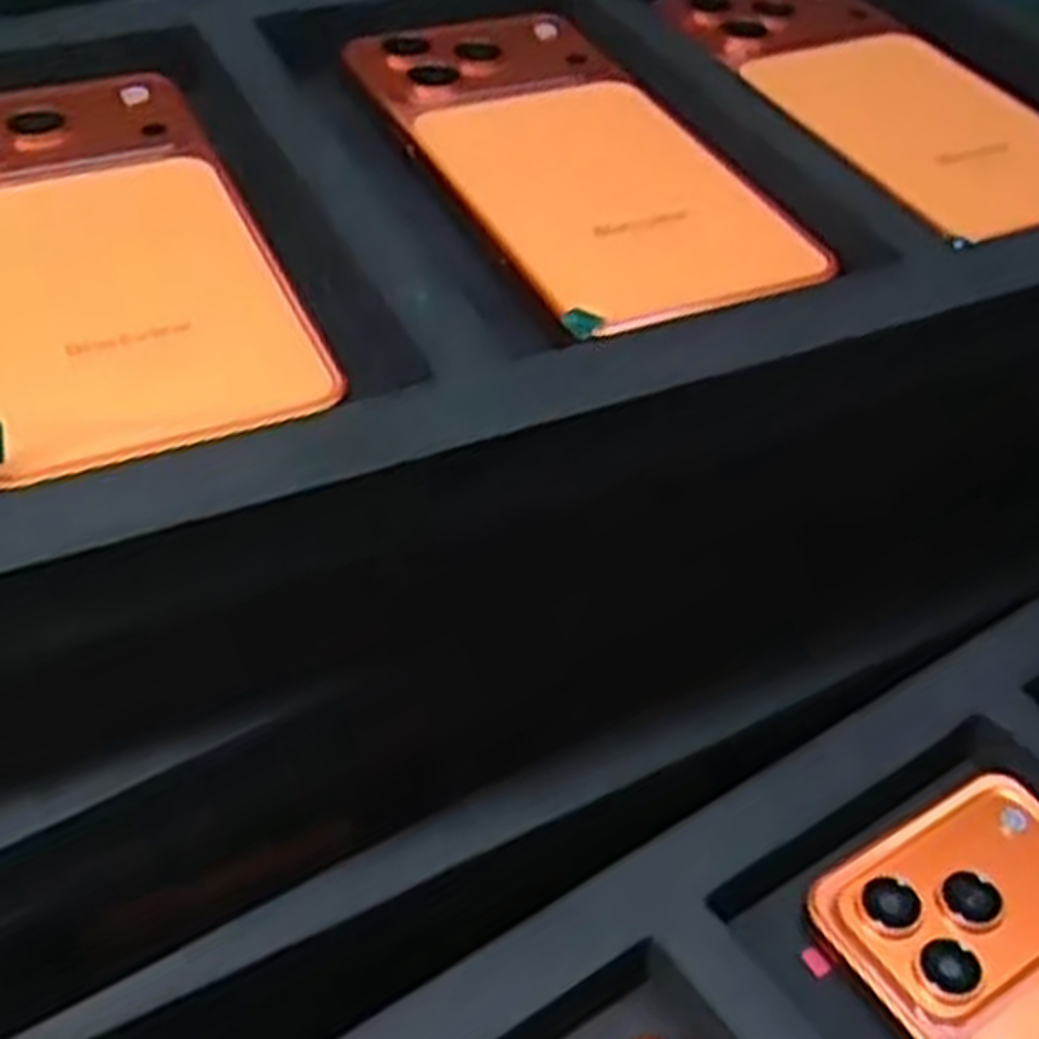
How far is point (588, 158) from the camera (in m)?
0.37
